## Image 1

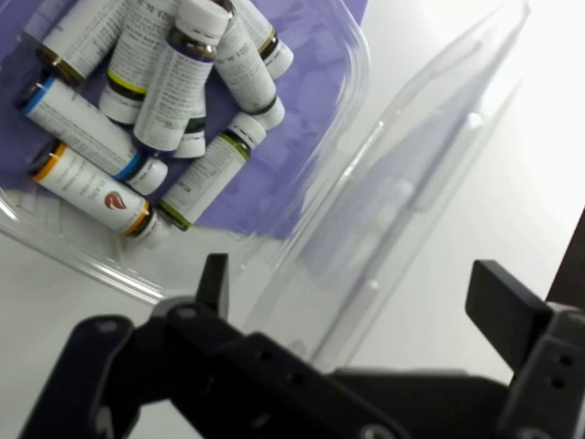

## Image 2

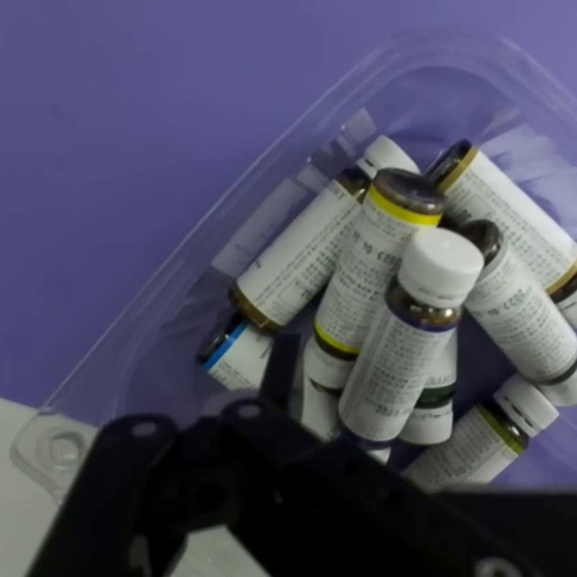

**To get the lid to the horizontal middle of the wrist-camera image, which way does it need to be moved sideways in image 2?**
Left.

